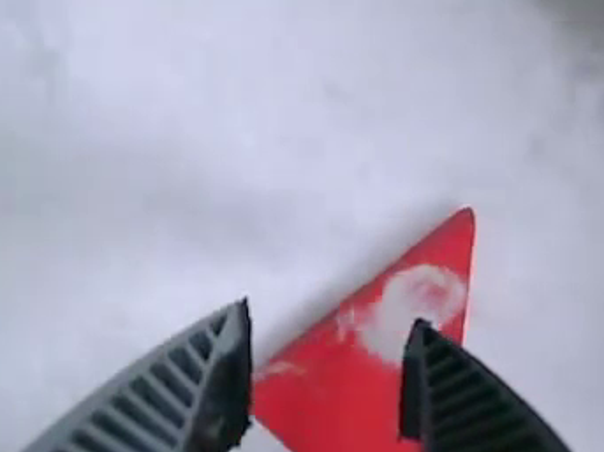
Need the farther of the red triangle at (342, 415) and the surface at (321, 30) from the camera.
red triangle at (342, 415)
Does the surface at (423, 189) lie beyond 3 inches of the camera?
Yes.
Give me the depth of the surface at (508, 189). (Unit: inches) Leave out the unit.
6.3
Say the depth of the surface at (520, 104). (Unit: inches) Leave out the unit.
5.9
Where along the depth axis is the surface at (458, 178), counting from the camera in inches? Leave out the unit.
6.3
